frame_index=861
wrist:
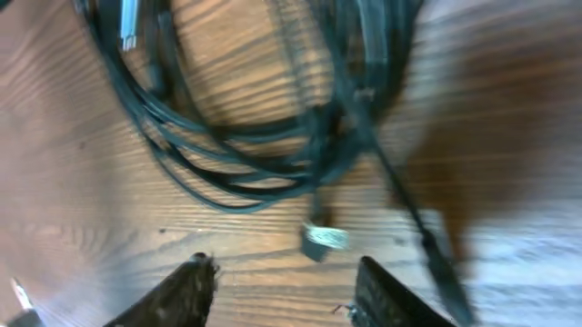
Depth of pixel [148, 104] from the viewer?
Roughly 14.6 centimetres.

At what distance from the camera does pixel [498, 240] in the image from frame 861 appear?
Roughly 9.7 centimetres.

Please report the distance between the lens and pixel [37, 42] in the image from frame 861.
Roughly 21.3 centimetres.

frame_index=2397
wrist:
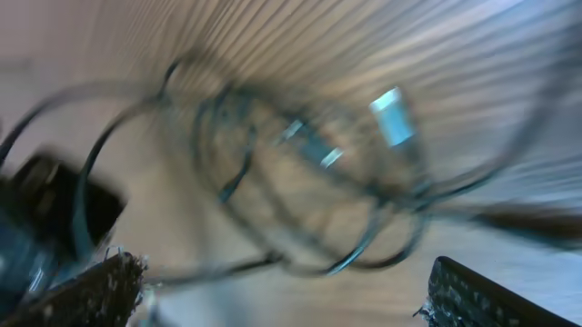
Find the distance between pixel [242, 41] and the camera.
Roughly 22.4 centimetres.

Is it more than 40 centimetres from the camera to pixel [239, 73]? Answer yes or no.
No.

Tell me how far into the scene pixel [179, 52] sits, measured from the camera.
Roughly 28.5 centimetres.

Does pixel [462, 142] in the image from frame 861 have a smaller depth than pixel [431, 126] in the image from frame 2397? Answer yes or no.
Yes.

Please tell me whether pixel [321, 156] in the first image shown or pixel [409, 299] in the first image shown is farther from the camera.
Pixel [321, 156] in the first image shown.

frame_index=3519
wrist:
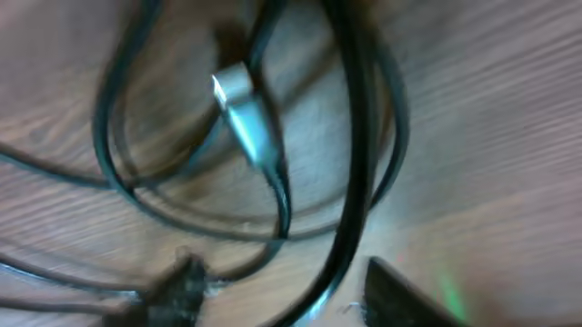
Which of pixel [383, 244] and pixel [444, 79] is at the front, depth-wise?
Pixel [444, 79].

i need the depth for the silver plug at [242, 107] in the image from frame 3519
Roughly 6.7 centimetres.

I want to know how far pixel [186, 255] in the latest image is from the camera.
Roughly 13.9 centimetres.

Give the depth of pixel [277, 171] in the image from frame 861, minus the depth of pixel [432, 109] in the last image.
5.0 centimetres.

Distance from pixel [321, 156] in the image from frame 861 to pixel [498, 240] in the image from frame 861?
Roughly 6.6 centimetres.

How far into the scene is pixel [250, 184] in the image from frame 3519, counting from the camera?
Roughly 10.1 centimetres.

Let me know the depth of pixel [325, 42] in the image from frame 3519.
Roughly 6.6 centimetres.

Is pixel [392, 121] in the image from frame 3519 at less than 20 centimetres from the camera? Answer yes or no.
Yes.

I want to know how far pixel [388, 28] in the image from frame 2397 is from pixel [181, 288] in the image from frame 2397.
Roughly 61.1 centimetres.

